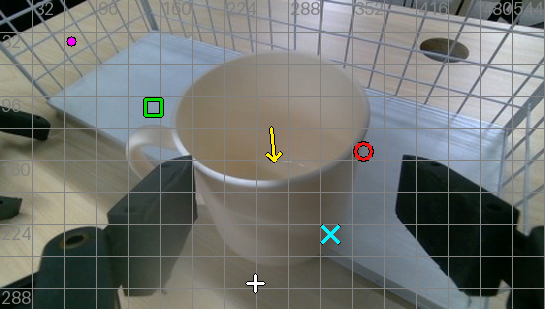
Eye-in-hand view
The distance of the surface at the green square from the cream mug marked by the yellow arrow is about 14.0 cm.
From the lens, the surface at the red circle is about 21.2 cm away.
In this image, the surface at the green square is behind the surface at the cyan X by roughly 10.6 cm.
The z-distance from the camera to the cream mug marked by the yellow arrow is 19.4 cm.
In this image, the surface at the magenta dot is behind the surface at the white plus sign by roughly 21.5 cm.
